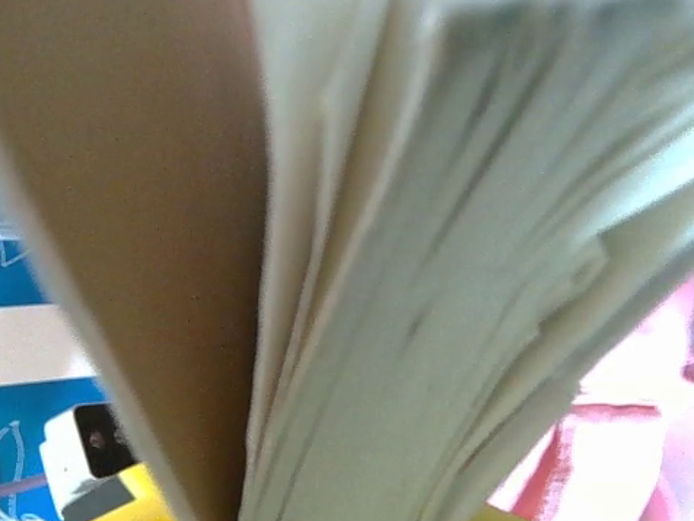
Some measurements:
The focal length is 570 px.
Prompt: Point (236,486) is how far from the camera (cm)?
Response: 6

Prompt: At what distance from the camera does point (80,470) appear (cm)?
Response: 28

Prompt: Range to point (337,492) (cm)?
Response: 6

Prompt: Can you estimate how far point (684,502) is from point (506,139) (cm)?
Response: 26

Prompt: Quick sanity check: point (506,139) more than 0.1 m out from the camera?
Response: nope

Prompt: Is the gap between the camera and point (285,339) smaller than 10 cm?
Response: yep

